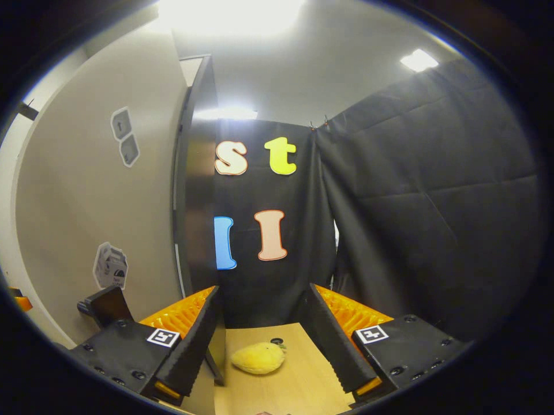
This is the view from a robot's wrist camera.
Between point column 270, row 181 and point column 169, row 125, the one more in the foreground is point column 169, row 125.
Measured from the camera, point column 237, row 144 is 1.00 metres away.
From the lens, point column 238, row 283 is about 0.88 metres away.
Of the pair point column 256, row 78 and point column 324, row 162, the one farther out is point column 256, row 78.
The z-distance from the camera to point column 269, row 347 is 0.49 metres.
